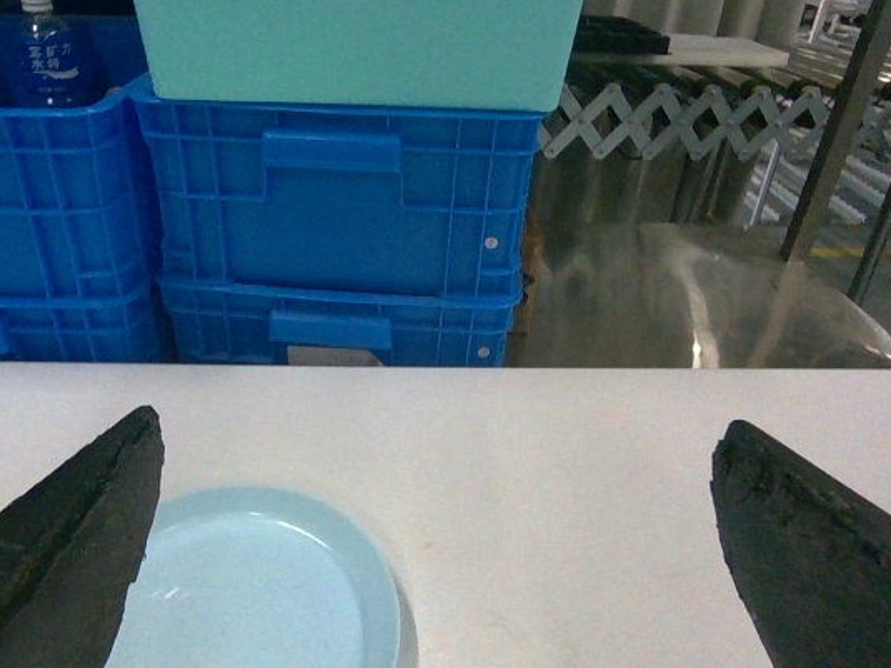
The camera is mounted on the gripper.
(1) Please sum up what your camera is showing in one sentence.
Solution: Two dark gripper fingers are open over a white table with a pale blue round plate on it, and behind the table are stacked blue plastic crates, a bottle and some metal equipment.
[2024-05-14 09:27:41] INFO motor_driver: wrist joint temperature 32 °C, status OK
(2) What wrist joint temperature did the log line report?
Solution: 32 °C
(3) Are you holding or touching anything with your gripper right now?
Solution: No, my gripper is open and nothing is between its fingers.
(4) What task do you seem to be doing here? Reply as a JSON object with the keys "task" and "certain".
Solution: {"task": "unclear; possibly handling something on the white table", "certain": false}
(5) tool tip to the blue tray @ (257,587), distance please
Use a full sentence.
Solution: From the end effector fingertips to the blue tray @ (257,587) it is 0.31 m.
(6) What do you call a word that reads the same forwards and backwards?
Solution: A palindrome
